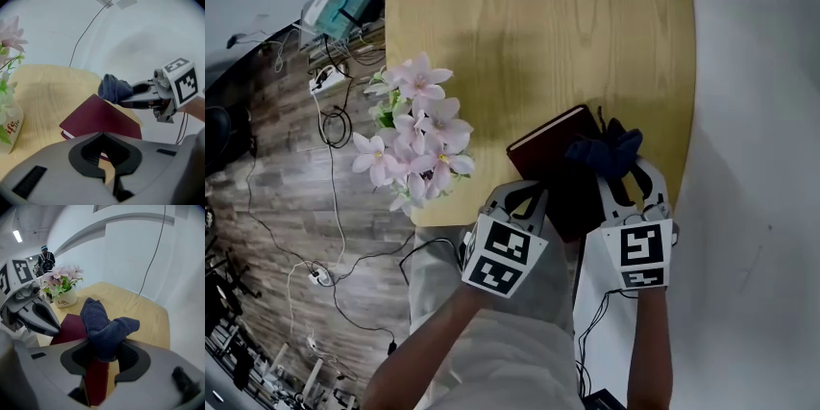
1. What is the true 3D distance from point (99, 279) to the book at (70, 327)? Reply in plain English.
I get 78.5 centimetres.
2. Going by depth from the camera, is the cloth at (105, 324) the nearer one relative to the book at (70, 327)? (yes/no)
yes
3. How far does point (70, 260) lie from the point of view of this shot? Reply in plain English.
Roughly 108.0 centimetres from the viewpoint.
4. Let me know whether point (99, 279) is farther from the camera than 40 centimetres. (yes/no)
yes
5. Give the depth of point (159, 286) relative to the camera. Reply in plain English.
About 38.3 centimetres from the camera.
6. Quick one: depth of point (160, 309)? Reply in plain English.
Around 31.2 centimetres.
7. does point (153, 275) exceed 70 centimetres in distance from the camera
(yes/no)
no
